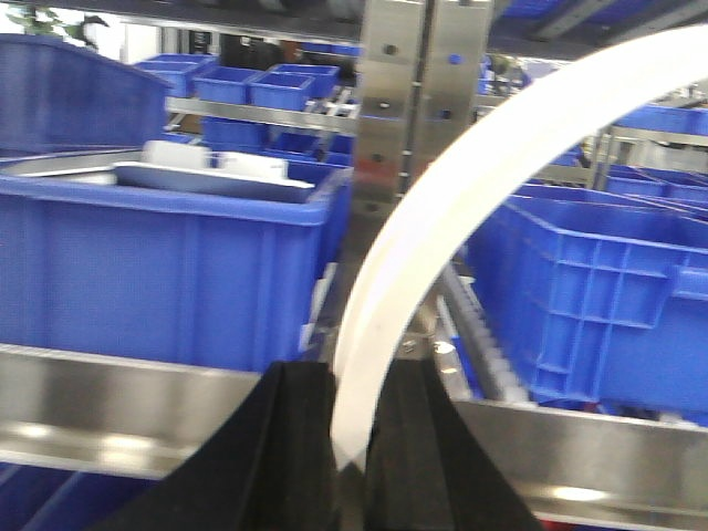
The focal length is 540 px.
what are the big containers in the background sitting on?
metal shelves
As seen in the photo, which lies farther from the camera: the surface at <447, 444> or the surface at <648, 279>?
surface at <648, 279>
From the blue bin at pixel <167, 267>, how far is the surface at <648, 279> in millimeters? Leave out the unit.
429
For this image, determine the depth of the surface at <659, 311>. In millimeters, please. Leave out the unit.
510
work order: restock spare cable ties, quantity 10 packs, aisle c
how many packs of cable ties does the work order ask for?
it asks for 10 packs of cable ties.
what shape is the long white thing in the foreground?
a curved arc
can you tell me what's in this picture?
a dark gripper holds up a long curved white strip in front of metal shelving filled with blue plastic bins.
